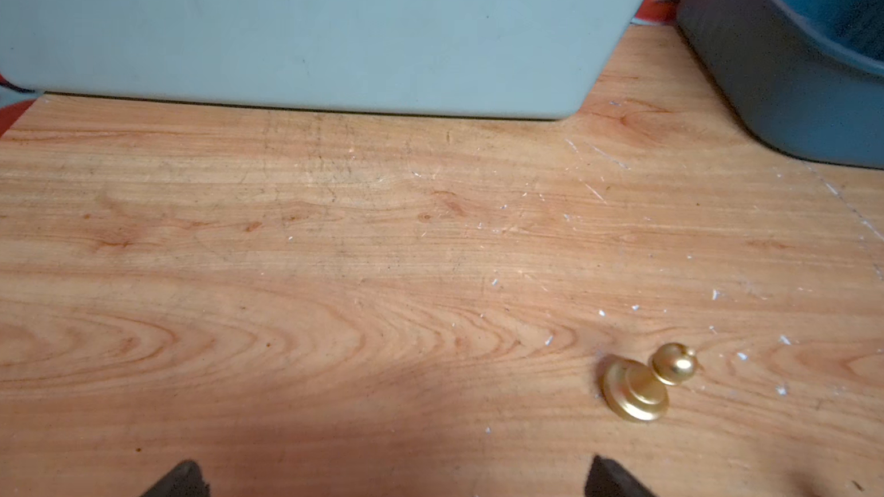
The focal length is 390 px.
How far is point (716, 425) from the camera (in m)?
0.159
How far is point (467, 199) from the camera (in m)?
0.226
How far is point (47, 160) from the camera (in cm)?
23.3
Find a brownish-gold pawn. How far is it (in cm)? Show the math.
Position in the image: (636, 383)
Edges: (605, 398), (694, 371)
Size in pixels = sqrt((694 - 605)**2 + (398 - 371)**2) = 93 px
Real size ~ 3.4 cm
Depth = focal length * real size / size in pixels = 390 * 3.4 / 93 = 14.3 cm
